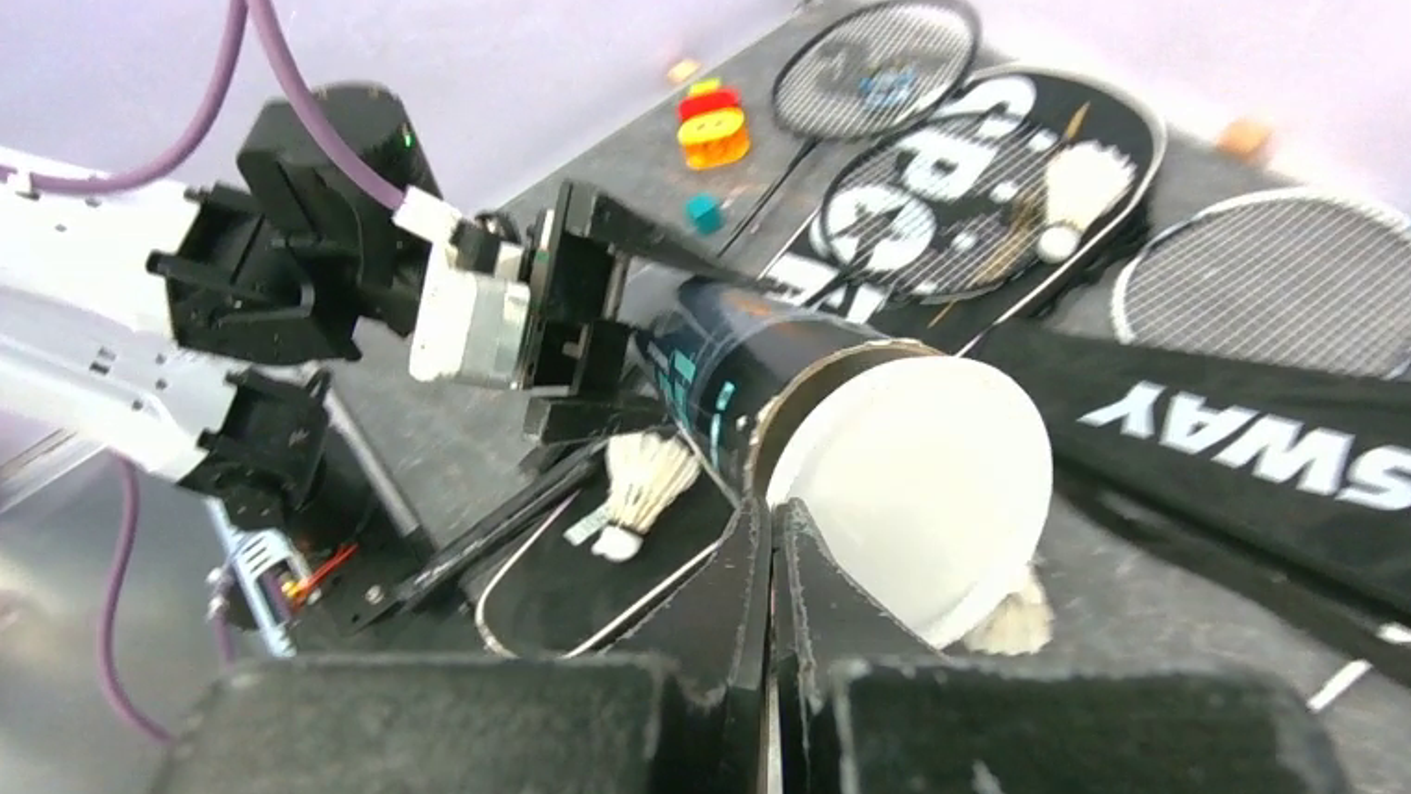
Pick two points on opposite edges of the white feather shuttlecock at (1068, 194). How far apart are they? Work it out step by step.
Physical size ≈ 5.7 cm
Edge pixels: (1044, 173), (1097, 219)
Apparent size = √((1097 - 1044)² + (219 - 173)²) = 70 px
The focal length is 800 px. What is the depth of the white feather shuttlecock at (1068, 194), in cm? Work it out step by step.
Depth = focal length × physical size / apparent size = 800 × 5.7 / 70 = 65.1 cm
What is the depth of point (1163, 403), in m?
0.54
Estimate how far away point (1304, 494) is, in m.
0.49
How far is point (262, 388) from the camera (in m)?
0.52
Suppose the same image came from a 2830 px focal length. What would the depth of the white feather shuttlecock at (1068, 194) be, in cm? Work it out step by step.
Depth = focal length × physical size / apparent size = 2830 × 5.7 / 70 = 230.4 cm
